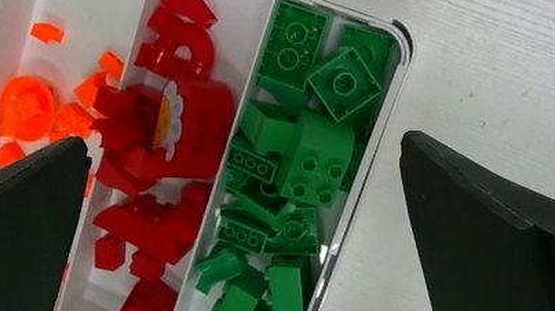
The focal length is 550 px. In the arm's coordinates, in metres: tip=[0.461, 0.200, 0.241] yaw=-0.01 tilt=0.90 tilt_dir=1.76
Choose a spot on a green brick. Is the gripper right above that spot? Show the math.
Green brick: at (343, 81)
Spot straight below the gripper: (323, 108)
Gap right in the picture ≈ 0.011 m
Gap up in the picture ≈ 0.015 m
Picture right, in the arm's axes = (cos(yaw), sin(yaw)) = (cos(-0.01), sin(-0.01)) = (1.000, -0.010)
Picture up, in the arm's axes = (-sin(yaw), cos(yaw)) = (0.010, 1.000)
Move = gap right · picture right + gap up · picture up = 0.011 · (1.000, -0.010) + 0.015 · (0.010, 1.000) = (0.011, 0.015) m
Target = tip + move = (0.461, 0.200) + (0.011, 0.015) = (0.472, 0.215) m
Length of the move = √(0.011² + 0.015²) = 0.019 m
Lined up (within 0.02 m)? 0.019 < 0.02, so yes
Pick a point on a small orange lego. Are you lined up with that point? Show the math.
Small orange lego: at (48, 33)
Spot straight below the gripper: (323, 108)
Gap right in the picture ≈ -0.197 m
Gap up in the picture ≈ 0.051 m
Picture right, in the arm's axes = (cos(yaw), sin(yaw)) = (cos(-0.01), sin(-0.01)) = (1.000, -0.010)
Picture up, in the arm's axes = (-sin(yaw), cos(yaw)) = (0.010, 1.000)
Move = gap right · picture right + gap up · picture up = -0.197 · (1.000, -0.010) + 0.051 · (0.010, 1.000) = (-0.196, 0.053) m
Target = tip + move = (0.461, 0.200) + (-0.196, 0.053) = (0.265, 0.253) m
Length of the move = √((-0.196)² + 0.053²) = 0.203 m
Lined up (within 0.02 m)? 0.203 ≥ 0.02, so no
